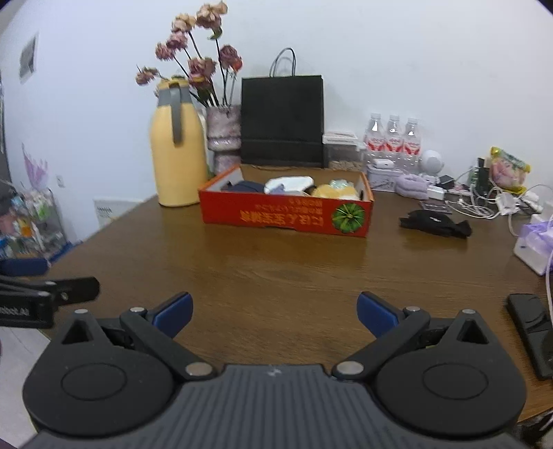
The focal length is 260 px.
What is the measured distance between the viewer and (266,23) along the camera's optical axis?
2.144ft

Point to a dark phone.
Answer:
[531,332]

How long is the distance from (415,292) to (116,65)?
134.2 centimetres

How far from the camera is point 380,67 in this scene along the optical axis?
64.4cm

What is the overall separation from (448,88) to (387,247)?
0.641m

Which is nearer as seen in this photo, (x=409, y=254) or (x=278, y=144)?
(x=409, y=254)

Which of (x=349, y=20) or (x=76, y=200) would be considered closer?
(x=349, y=20)

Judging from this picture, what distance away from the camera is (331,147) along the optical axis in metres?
0.690

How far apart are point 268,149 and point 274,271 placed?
493 mm

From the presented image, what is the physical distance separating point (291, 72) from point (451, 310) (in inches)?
31.00

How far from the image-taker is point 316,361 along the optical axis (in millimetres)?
230

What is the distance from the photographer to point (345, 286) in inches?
13.09

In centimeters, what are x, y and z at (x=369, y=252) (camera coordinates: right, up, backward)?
(15.3, -3.3, -40.5)

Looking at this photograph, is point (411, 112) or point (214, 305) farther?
point (411, 112)

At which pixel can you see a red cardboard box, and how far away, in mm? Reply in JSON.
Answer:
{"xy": [287, 216], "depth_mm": 464}

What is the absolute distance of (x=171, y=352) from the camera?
6.0 centimetres

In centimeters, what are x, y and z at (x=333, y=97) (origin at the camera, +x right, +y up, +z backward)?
(17.9, 42.9, -73.1)

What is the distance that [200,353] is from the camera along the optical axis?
0.239 m

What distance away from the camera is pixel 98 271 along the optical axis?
1.173 feet
